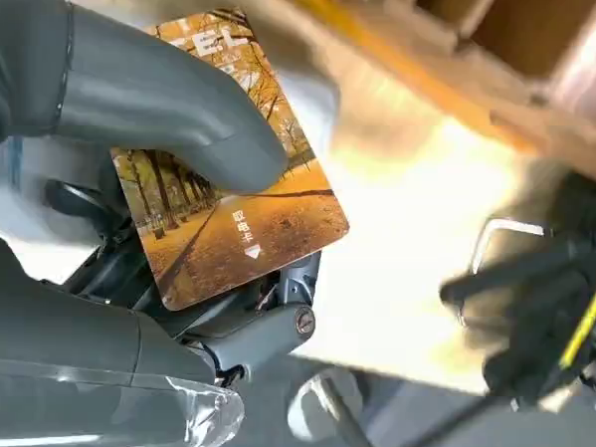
**How far away does the sensor at (565, 302) sit from the point where this was shot, in m?**
Approximately 0.276 m.

**Is the surface at (492, 328) less than 0.2 m out from the lens? True or false?**
False

**How far off is the surface at (500, 225) from whoever took this picture, in m?**
Approximately 0.289 m.

**Given the surface at (594, 427) and the surface at (324, 205), return the one closer to the camera.**
That's the surface at (324, 205).

**Camera distance of the surface at (398, 416), in m?**
Maybe 1.869 m.

**What's nearer the camera in this picture, the surface at (455, 129) or the surface at (330, 119)?**
The surface at (330, 119) is in front.

**What is the distance between the sensor at (565, 302) and the surface at (500, 225), measured point to point, in m?**
Roughly 0.060 m in a straight line.

